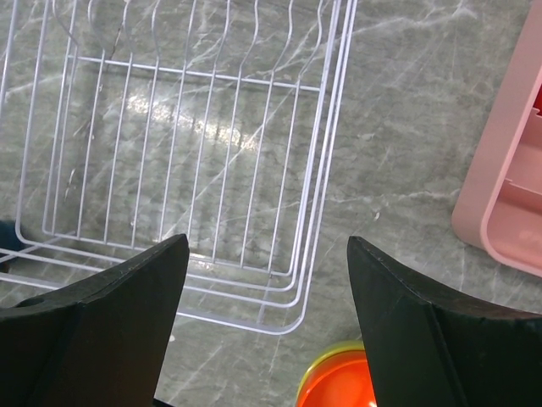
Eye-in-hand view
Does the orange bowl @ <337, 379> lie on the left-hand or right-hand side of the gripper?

right

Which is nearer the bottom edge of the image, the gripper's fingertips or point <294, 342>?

point <294, 342>

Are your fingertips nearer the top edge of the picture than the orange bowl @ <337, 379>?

yes

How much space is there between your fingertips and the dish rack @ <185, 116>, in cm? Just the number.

26.5

